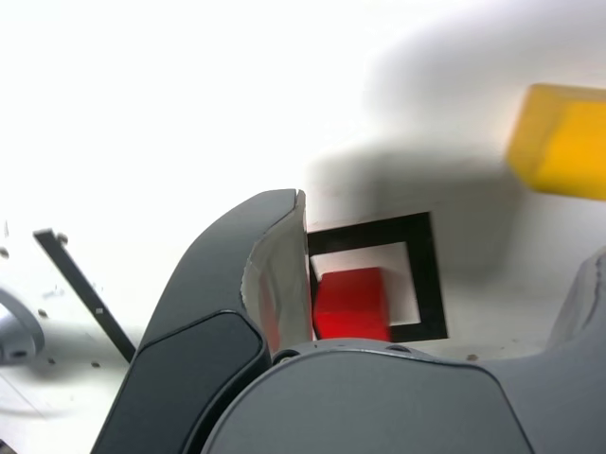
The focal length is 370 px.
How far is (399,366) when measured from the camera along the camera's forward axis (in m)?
0.058

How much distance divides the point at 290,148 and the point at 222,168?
45 millimetres

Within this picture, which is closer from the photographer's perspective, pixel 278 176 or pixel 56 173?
pixel 278 176

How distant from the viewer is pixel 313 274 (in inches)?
10.06

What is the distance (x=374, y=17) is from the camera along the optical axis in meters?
0.173

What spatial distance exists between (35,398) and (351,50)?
0.486 meters

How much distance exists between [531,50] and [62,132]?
0.877 feet

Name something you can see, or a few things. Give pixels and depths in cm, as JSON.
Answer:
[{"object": "yellow cube", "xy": [559, 142], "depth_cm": 15.0}, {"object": "red cube", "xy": [349, 304], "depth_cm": 22.0}, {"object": "thin black strip", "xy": [83, 293], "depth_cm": 30.7}]

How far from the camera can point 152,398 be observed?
0.062m

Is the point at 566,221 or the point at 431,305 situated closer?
the point at 566,221

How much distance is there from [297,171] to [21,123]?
181 mm

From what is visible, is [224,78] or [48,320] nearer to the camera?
[224,78]

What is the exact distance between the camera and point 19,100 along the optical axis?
22.6cm

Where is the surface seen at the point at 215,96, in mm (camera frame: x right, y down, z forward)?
(-47, -73, 205)

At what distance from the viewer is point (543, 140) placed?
0.158 meters

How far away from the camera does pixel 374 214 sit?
22.5cm

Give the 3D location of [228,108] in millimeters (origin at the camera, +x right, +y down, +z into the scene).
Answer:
(-40, -67, 207)

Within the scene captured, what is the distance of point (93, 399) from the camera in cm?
39.2
